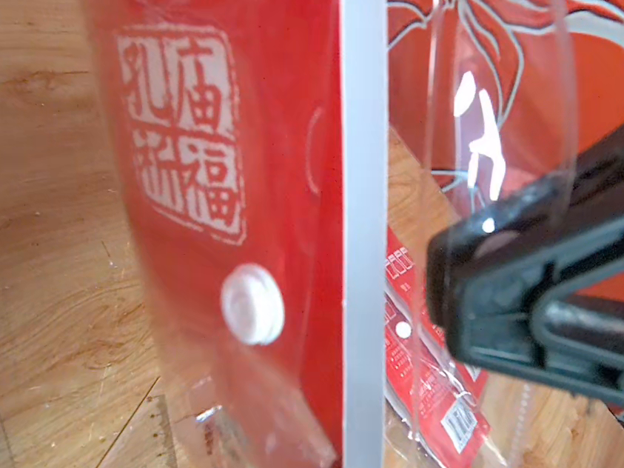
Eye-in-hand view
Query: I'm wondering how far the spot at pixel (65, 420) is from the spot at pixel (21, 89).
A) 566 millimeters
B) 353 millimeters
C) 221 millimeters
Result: C)
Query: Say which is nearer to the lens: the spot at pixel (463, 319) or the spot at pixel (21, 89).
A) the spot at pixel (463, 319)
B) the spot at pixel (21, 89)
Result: A)
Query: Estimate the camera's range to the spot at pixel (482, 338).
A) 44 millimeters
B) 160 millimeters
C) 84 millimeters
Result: C)
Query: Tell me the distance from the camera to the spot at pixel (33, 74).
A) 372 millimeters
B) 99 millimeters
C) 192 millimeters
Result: A)
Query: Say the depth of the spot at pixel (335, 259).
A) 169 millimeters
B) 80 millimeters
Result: B)
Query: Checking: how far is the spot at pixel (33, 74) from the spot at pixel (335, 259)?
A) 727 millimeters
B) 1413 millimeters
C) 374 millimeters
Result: C)
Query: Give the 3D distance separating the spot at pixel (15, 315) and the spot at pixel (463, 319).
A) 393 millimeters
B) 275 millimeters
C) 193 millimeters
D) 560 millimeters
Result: B)
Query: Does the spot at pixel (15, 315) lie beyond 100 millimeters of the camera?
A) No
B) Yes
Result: B)
